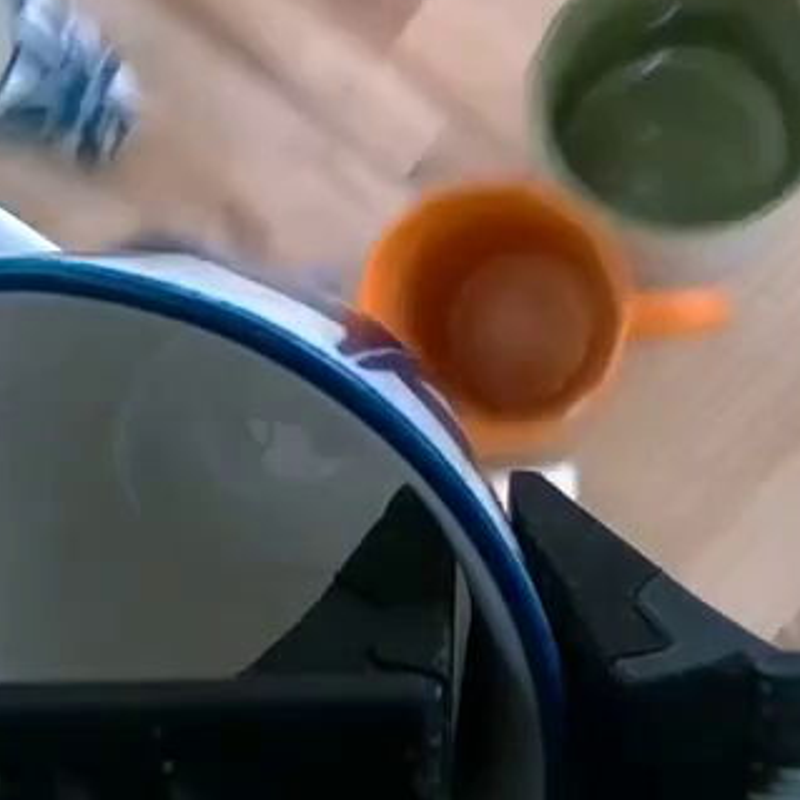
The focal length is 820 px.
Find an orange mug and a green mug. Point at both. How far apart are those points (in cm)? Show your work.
Orange mug: at (495, 287), depth ≈ 34.7 cm
Green mug: at (700, 71), depth ≈ 32.5 cm
Offset in the image plane ≈ 11.6 cm
Depth offset = 34.7 − 32.5 = 2.2 cm
Distance = √(offset in the image plane² + depth offset²) = √(11.6² + 2.2²) = 11.8 cm
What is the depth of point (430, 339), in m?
0.336
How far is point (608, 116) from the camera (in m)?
0.341
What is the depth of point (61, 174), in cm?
47.3
